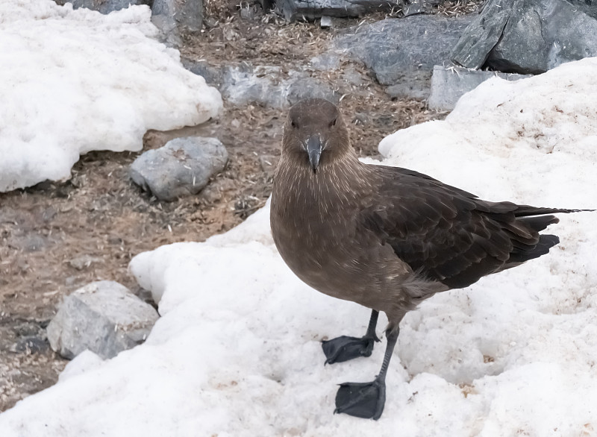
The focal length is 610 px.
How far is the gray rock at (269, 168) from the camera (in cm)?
641.8
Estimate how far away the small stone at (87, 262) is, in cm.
517.2
